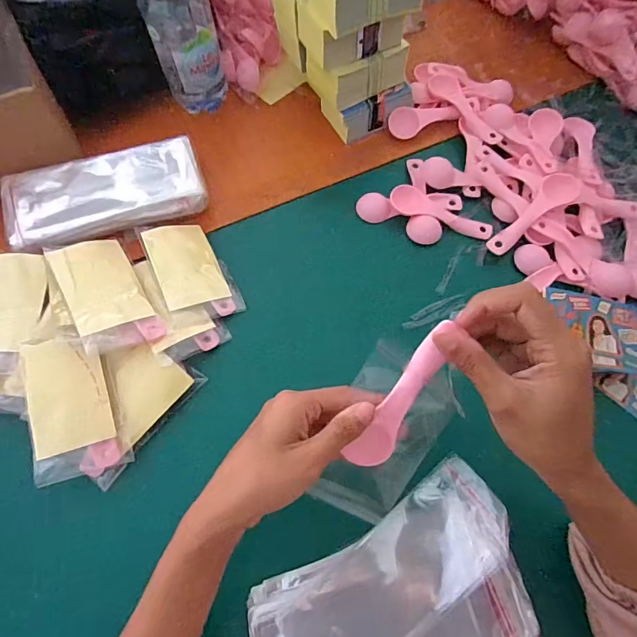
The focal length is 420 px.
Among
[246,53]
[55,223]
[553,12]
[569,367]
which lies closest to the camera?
[569,367]

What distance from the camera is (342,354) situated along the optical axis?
0.414 meters

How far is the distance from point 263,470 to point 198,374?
162mm

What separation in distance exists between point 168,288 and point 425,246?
264 mm

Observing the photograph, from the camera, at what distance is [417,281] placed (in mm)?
432

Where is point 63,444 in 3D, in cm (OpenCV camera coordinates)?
(-20.2, 10.0, 33.4)

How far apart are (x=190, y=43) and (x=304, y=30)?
0.381 ft

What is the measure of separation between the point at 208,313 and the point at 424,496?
247 mm

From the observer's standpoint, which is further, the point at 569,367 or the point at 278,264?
the point at 278,264

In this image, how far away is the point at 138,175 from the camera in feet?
1.435

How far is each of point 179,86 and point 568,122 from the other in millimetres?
453

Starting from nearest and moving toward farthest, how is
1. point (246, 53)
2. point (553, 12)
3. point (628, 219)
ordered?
point (628, 219) < point (246, 53) < point (553, 12)

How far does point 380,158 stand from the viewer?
48.5 centimetres

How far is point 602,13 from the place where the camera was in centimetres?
50.1

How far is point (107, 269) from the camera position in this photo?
0.381 meters

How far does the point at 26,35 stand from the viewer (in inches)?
16.42

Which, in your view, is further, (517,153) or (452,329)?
(517,153)

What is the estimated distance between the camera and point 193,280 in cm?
40.8

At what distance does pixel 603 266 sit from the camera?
1.380ft

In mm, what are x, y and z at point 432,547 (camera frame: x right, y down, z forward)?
(87, 175, 323)

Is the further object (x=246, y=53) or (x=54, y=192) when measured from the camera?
(x=246, y=53)

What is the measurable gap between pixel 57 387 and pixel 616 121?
67.0 centimetres

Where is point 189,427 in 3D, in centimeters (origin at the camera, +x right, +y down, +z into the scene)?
(-11.5, 9.7, 37.6)
